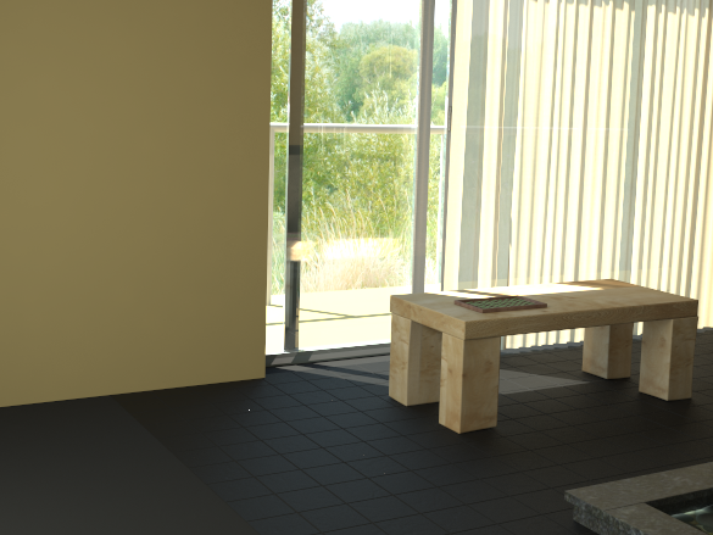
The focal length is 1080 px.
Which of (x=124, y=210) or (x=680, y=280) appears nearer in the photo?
(x=124, y=210)

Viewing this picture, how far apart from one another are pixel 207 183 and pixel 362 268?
35.6 inches

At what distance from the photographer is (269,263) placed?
15.0 feet

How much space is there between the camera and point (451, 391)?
382 centimetres

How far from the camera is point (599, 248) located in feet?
16.9

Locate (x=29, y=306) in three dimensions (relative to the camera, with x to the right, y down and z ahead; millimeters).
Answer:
(-1180, 139, 3963)

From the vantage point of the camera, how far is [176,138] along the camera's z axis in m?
4.12

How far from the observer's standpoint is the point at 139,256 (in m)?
4.13

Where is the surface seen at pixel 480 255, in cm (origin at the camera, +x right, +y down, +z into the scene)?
(56, -6, 483)

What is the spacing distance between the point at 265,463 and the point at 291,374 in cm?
108

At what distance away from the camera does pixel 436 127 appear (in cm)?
489

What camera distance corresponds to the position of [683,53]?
5.23 m

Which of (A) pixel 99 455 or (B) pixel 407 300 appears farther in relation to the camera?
(B) pixel 407 300

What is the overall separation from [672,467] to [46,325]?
7.39 feet

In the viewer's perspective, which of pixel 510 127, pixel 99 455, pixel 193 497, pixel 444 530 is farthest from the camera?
pixel 510 127

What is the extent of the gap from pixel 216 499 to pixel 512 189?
2.27 m

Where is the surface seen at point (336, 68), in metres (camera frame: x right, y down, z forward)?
(-0.08, -0.85, 4.58)

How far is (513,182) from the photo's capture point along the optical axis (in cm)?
487

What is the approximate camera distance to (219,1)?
411 cm

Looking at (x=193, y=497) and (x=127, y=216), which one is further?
(x=127, y=216)

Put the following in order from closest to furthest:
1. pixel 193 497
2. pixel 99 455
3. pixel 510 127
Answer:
pixel 193 497 → pixel 99 455 → pixel 510 127

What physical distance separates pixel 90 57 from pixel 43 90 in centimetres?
21

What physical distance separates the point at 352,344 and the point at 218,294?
0.78 meters
